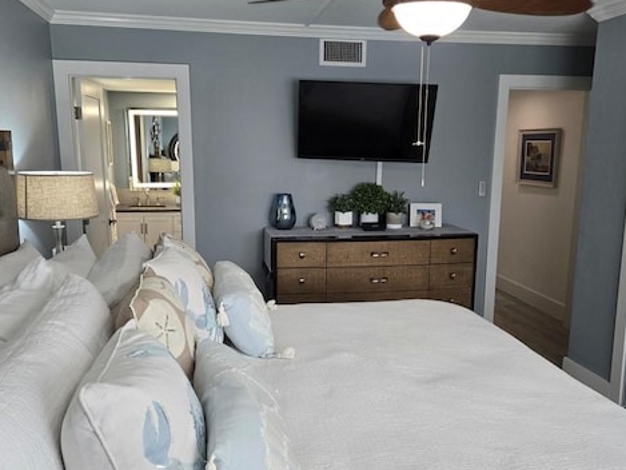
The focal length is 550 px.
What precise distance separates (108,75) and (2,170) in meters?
1.89

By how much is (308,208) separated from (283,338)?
208 centimetres

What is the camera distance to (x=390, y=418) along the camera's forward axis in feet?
5.35

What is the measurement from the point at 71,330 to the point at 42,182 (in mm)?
1314

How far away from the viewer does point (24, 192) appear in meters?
2.36

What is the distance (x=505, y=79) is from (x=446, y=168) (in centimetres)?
82

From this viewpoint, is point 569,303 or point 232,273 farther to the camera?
point 569,303

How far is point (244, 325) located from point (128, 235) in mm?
759

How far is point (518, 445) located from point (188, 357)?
0.97m

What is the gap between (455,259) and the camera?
4.00m

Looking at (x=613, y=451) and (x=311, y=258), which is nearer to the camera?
(x=613, y=451)

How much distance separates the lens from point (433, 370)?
78.8 inches

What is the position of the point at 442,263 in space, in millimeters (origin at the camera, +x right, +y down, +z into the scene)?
(946, 211, 3983)

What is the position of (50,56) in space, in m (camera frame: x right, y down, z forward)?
(-1.77, -1.19, 3.70)

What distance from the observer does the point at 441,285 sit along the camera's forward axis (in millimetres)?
4011

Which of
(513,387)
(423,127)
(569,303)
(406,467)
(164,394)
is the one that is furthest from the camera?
(569,303)

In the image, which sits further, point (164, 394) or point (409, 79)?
point (409, 79)

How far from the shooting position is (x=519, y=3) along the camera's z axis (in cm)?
196

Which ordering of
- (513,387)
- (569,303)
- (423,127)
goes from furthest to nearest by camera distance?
(569,303) → (423,127) → (513,387)

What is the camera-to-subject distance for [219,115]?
4027 mm

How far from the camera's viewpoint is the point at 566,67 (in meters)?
4.38

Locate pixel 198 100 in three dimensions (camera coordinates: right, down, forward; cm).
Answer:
(-83, -97, 398)

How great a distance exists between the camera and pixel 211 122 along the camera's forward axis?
4025 mm
